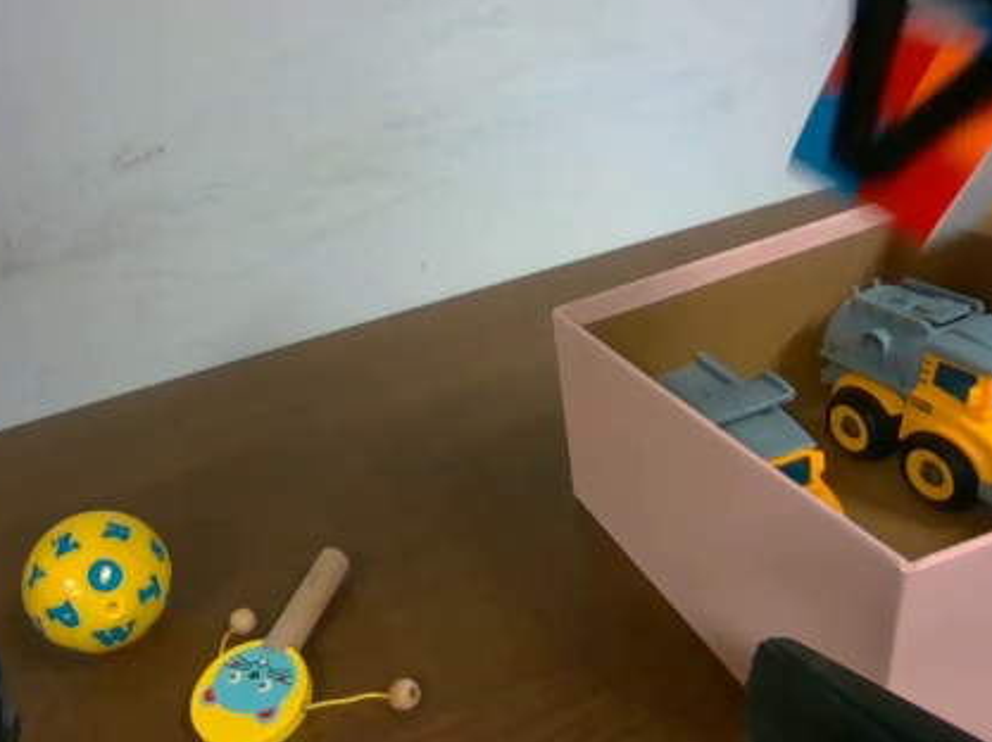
To guard the wooden handle against a sideways collision with the one-eyed yellow ball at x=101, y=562, on which side of the wooden handle should a bumper go, right or left? Return JSON. Answer: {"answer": "left"}
With pixel x increasing to the right, is the one-eyed yellow ball's x-coordinate minus the image centre's x negative or positive? Return JSON. Answer: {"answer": "negative"}
In a list sorted by decreasing x-coordinate, would an object exactly at the image centre come before or after the wooden handle? Return JSON. Answer: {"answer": "before"}
